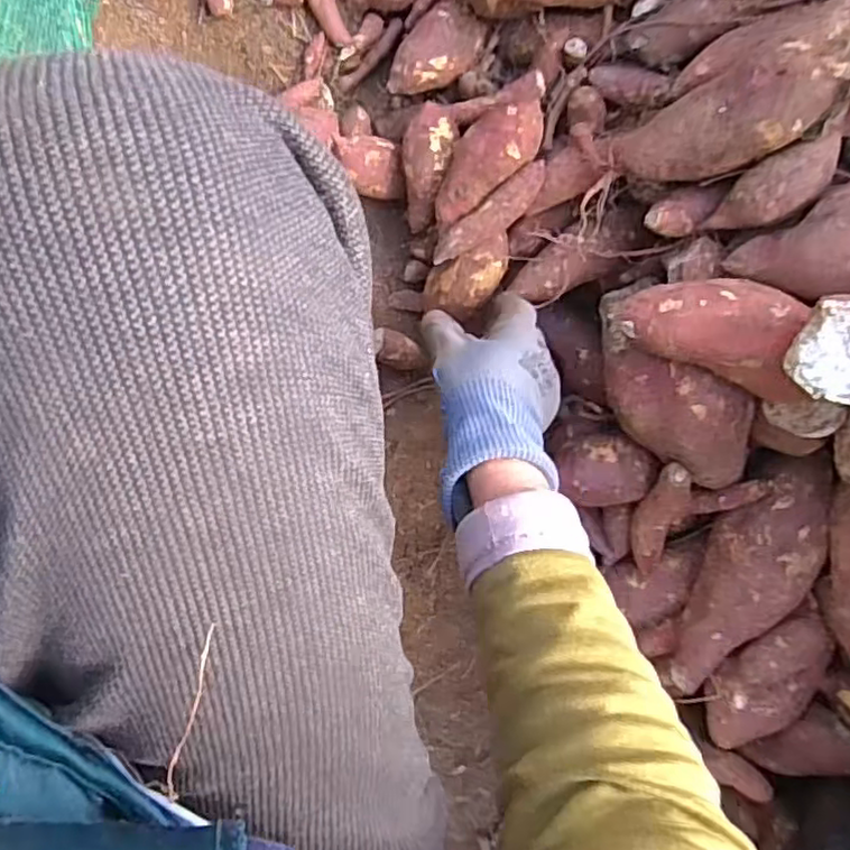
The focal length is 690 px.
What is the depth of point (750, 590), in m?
0.50
